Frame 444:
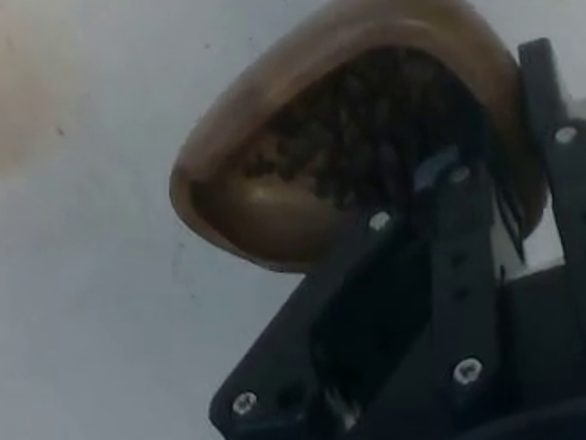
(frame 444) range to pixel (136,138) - 46.9 cm
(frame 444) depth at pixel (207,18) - 42.9 cm
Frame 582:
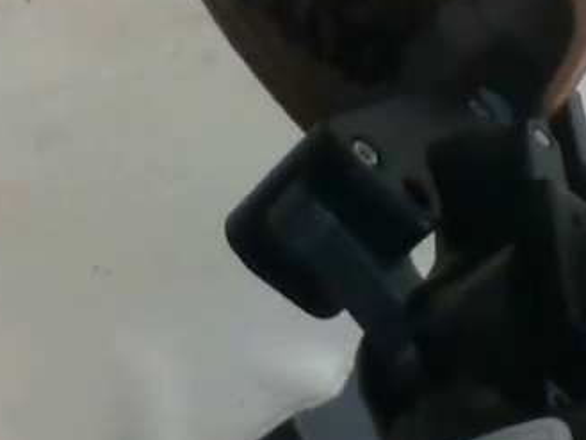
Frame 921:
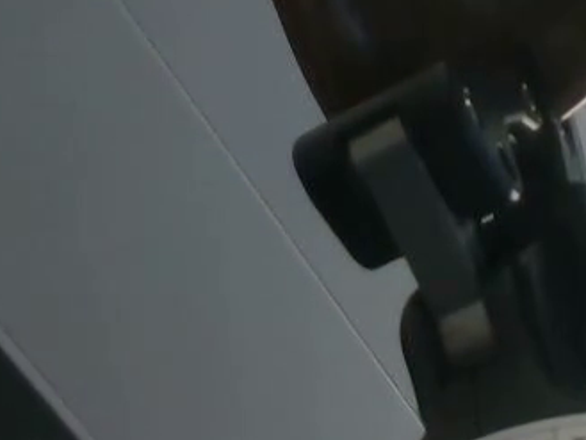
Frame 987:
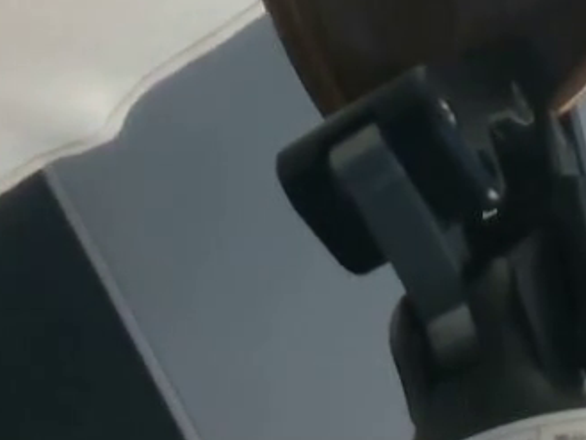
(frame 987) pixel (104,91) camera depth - 66.3 cm
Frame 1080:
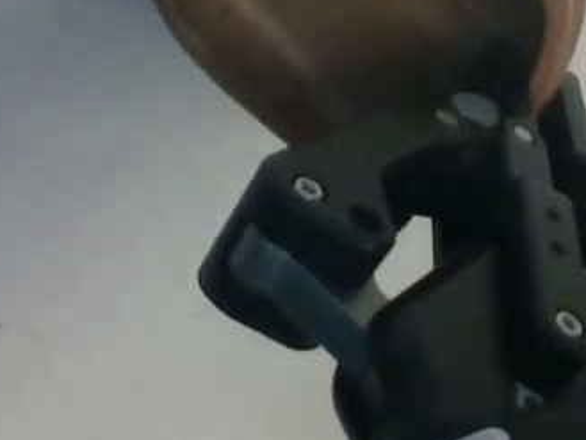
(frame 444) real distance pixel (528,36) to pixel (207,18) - 12.5 cm
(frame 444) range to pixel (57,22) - 43.8 cm
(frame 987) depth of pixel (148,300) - 152.8 cm
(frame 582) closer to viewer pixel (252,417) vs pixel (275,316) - pixel (275,316)
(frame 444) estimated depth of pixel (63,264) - 52.0 cm
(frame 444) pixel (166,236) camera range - 50.3 cm
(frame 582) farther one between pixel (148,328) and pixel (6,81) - pixel (148,328)
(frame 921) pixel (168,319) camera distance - 152.7 cm
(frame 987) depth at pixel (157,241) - 150.4 cm
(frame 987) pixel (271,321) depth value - 144.8 cm
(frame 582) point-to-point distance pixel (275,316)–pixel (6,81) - 34.1 cm
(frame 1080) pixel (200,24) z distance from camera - 24.7 cm
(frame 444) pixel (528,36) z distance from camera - 41.9 cm
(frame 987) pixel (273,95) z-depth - 137.7 cm
